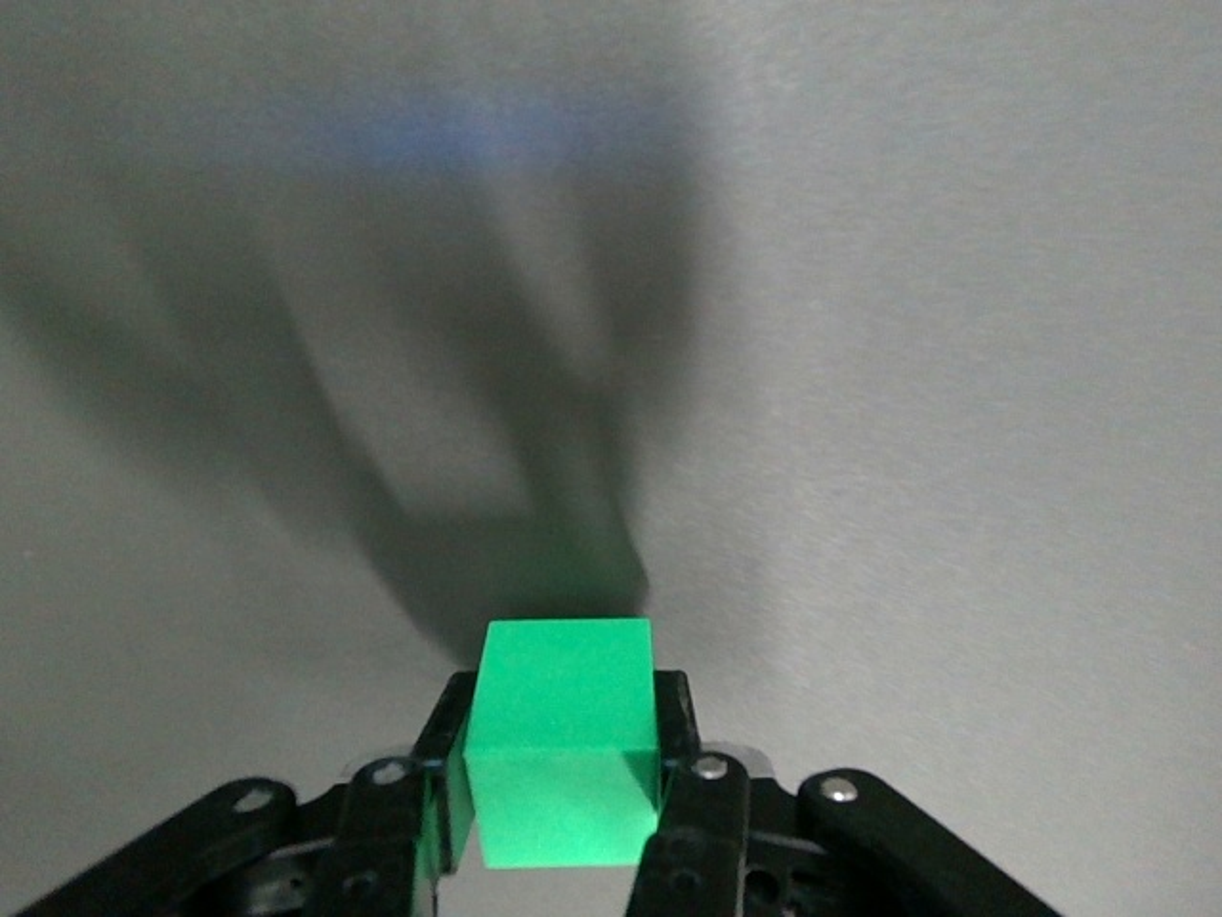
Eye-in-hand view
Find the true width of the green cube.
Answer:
35 mm wide.
